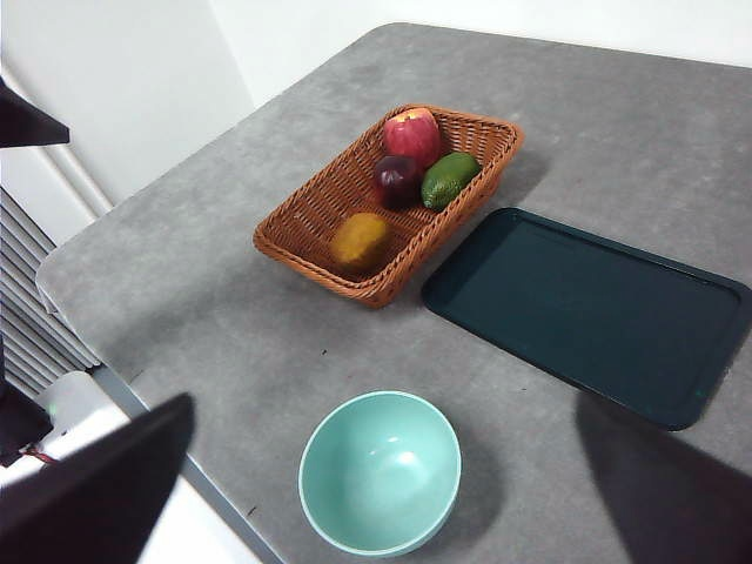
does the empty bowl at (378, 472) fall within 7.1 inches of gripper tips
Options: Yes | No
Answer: No
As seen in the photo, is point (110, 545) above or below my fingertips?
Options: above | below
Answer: below
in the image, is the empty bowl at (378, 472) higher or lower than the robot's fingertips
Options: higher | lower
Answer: lower
